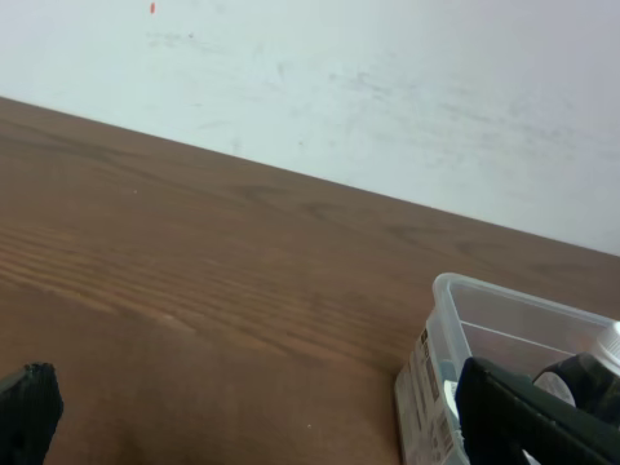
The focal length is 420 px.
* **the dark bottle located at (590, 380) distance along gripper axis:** 0.113 meters
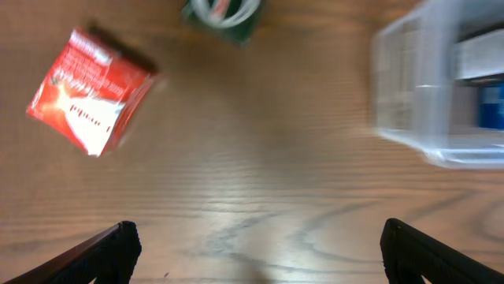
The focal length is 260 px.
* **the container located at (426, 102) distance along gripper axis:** 0.106 meters
